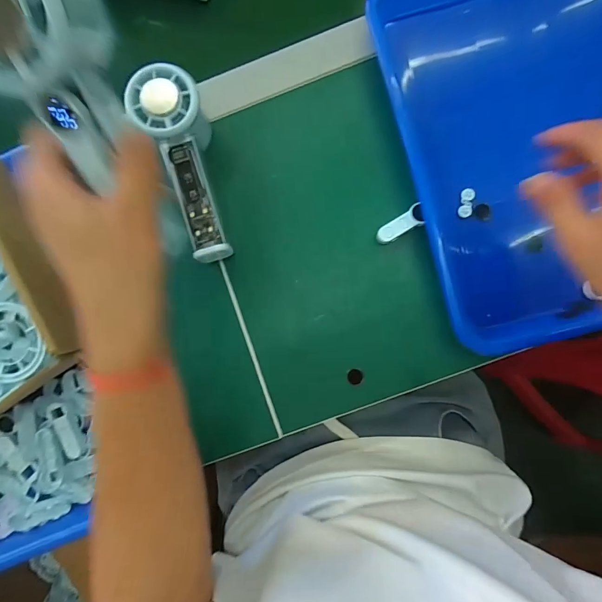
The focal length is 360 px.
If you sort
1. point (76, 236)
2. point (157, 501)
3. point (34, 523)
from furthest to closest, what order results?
1. point (34, 523)
2. point (157, 501)
3. point (76, 236)

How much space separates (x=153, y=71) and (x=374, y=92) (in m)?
0.194

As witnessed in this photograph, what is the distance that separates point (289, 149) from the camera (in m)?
0.336

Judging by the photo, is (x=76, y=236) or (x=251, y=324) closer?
(x=76, y=236)

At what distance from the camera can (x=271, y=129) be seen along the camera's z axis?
33.6cm

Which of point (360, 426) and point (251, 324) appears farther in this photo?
point (360, 426)

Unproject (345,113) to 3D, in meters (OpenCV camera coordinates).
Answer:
(0.042, -0.179, 0.340)

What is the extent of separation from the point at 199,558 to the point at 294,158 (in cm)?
32.5

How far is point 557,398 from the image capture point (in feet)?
2.662

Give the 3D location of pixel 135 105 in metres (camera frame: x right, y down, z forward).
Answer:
(-0.129, -0.152, 0.278)

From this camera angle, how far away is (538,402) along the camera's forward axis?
2.817ft

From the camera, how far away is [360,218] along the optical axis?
331 mm

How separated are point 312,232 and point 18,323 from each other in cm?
24.4

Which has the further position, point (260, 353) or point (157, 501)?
point (260, 353)

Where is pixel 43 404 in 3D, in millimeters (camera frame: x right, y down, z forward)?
(-229, 92, 318)

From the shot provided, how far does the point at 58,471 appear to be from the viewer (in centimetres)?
31.2

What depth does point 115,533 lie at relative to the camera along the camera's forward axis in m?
0.212

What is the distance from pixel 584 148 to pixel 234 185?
25.6 cm

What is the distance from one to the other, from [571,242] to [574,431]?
0.813m

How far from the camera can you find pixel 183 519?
226mm

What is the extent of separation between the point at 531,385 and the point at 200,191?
90.8cm

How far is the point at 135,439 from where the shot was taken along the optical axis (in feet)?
0.686

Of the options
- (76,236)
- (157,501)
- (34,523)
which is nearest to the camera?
(76,236)
